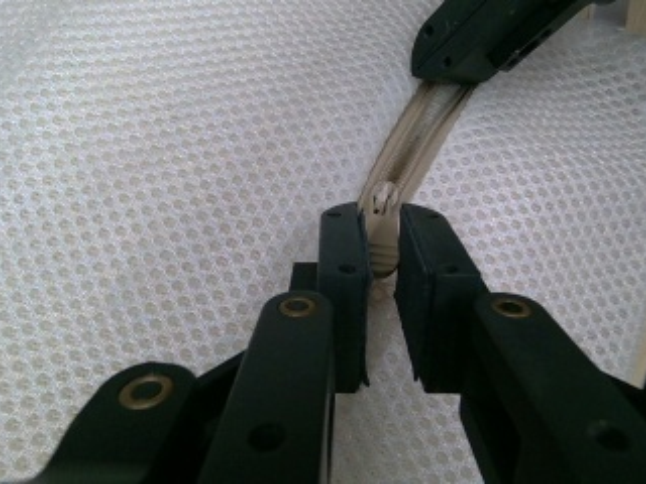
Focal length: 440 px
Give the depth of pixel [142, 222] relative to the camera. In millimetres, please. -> 117
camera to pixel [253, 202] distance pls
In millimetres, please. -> 121
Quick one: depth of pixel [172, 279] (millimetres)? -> 114
